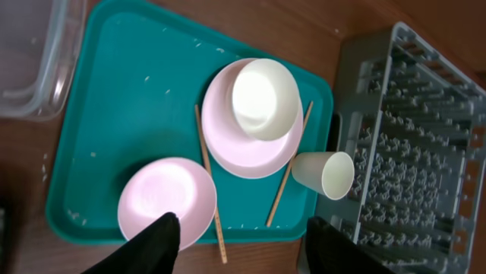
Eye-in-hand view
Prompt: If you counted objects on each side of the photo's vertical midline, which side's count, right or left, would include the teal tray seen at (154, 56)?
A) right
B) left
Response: B) left

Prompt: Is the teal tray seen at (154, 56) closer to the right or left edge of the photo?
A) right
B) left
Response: B) left

